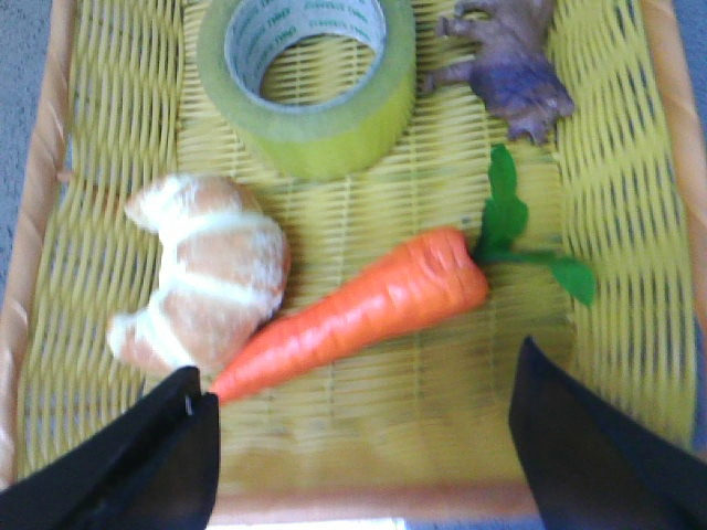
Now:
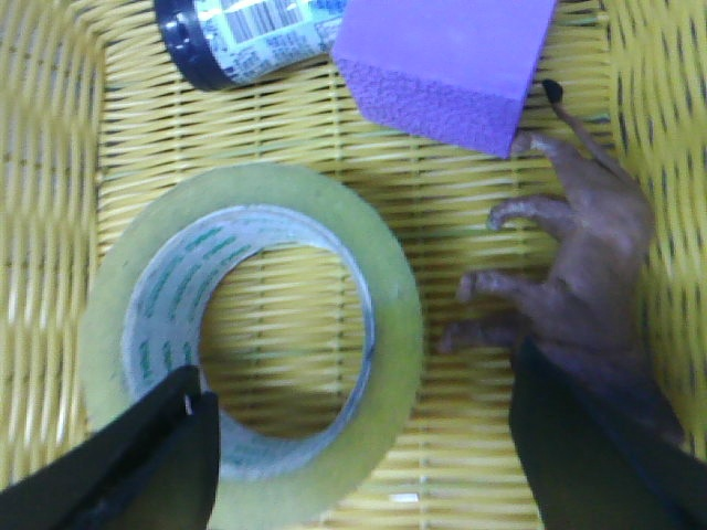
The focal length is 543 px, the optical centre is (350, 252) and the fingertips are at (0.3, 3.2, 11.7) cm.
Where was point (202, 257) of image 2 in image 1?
[267, 21]
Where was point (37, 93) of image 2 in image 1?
out of view
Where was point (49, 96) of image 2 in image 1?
out of view
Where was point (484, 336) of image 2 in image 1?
[453, 74]
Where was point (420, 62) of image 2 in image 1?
out of view
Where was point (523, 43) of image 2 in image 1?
out of view
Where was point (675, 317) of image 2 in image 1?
[568, 34]
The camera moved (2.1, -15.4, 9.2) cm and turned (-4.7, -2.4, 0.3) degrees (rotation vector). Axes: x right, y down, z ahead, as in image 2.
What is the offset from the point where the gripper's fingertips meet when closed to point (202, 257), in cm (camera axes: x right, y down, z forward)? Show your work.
Match in image 1: (267, 21)
Lens distortion: small
Without the rotation = (267, 21) rotated by (4.7, 2.4, -0.3) degrees = (286, -32)
Disparity in y = -32 - 257 = -289 px
Pixels from centre = -32 - 252 = -284 px
Depth = (focal length * move down - pixels from centre * move ahead) / disparity = (543 * (-15.4) - (-284) * 9.2) / (-289) = (-8362.2 - (-2612.8)) / (-289) = -5749.4 / (-289) = 19.9 cm
Right of the camera = (x - centre x) * depth / focal length = (202 - 350) * 19.9 / 543 = -5.4 cm
Down from the camera = (y - centre y) * depth / focal length = (257 - 252) * 19.9 / 543 = 0.2 cm
Offset = (right, down, depth) - fingertips = (-5.4, 0.2, 19.9) - (0.3, 3.2, 11.7) = (-5.7, -3.0, 8.2) cm
Would closing now pinch that exact spot? no
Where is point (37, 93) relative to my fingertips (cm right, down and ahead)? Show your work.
Match in image 1: out of view, so can't triangulate
Estimated depth: about 23.1 cm
Right of the camera = (x - centre x) * depth / focal length = (37 - 350) * 23.1 / 543 = -13.3 cm
Down from the camera = (y - centre y) * depth / focal length = (93 - 252) * 23.1 / 543 = -6.8 cm
Offset = (right, down, depth) - fingertips = (-13.3, -6.8, 23.1) - (0.3, 3.2, 11.7) = (-13.6, -10.0, 11.4) cm
Would closing now pinch that exact spot? no
